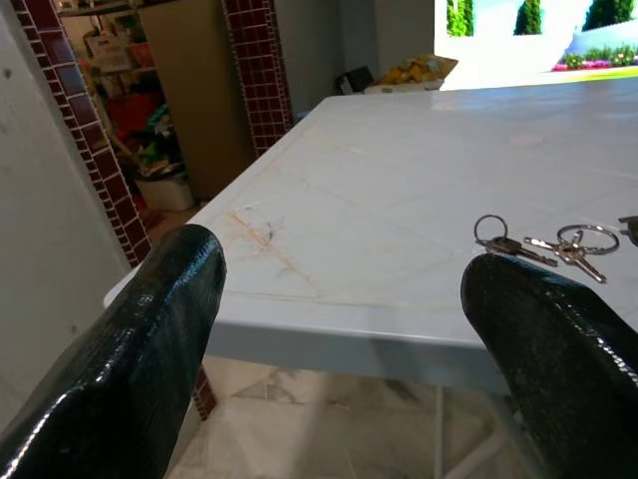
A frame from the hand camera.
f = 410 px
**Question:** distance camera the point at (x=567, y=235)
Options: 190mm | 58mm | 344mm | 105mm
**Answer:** 344mm

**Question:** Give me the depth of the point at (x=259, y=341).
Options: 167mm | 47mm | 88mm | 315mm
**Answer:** 315mm

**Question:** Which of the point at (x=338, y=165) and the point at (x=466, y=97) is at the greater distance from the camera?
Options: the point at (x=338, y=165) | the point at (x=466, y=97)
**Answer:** the point at (x=466, y=97)

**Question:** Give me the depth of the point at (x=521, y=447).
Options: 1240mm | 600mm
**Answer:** 600mm

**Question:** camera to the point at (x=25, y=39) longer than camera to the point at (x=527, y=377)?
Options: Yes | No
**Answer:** Yes

